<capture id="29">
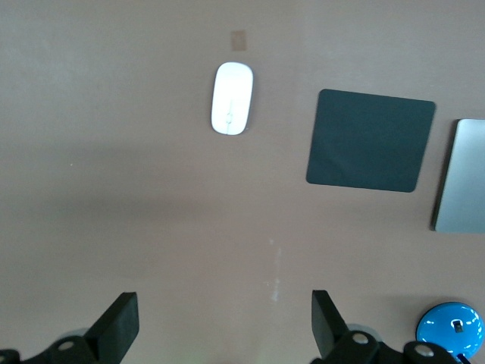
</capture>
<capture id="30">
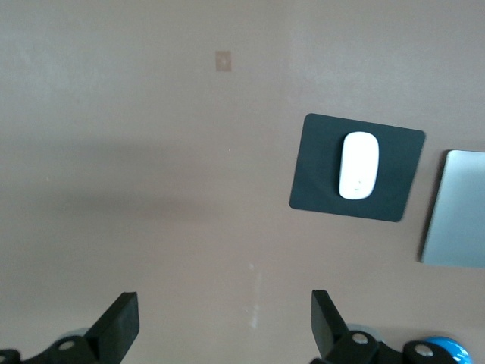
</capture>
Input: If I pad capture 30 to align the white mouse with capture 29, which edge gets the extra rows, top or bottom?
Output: Bottom.
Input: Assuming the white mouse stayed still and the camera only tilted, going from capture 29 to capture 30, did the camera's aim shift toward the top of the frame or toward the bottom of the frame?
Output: Toward the top of the frame.
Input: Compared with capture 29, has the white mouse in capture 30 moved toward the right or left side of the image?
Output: Right.
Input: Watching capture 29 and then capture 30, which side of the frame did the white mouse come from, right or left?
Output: Left.
